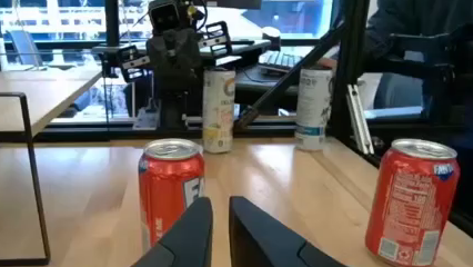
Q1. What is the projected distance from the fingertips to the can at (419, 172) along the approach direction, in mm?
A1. 201 mm

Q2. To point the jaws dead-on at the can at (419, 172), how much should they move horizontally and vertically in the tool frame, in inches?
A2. Right: 8.0 in and down: 3.0 in

